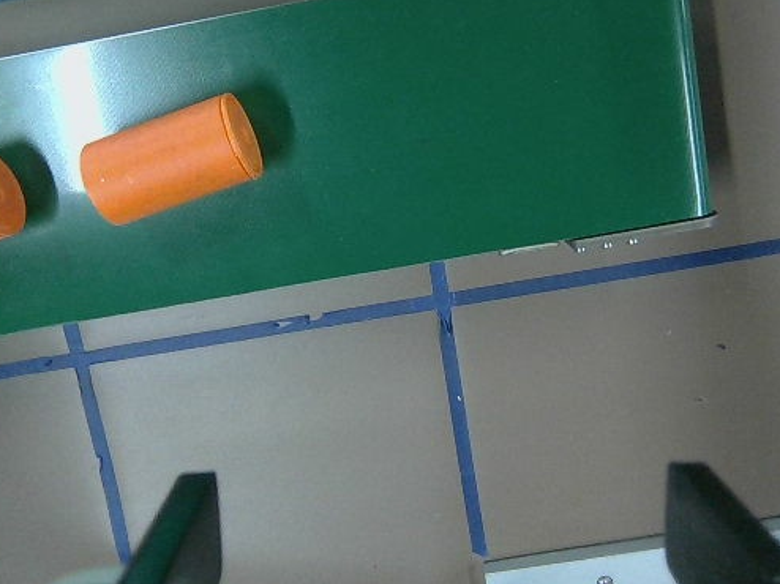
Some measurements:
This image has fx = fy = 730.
Input: In this gripper camera view, is the orange cylinder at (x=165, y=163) narrow enough to fit between fingers that open to 0.02 m? True or false?
Output: False
Input: Left or right: in which direction does the orange cylinder need to move to be horizontally centred, with the camera kept still?
Output: right
